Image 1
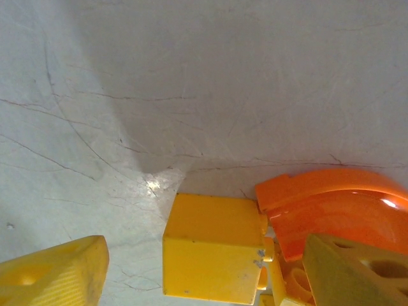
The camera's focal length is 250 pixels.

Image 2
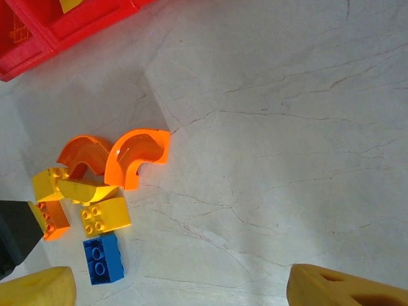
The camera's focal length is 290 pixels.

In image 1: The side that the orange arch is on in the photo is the right.
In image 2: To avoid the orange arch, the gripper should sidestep right.
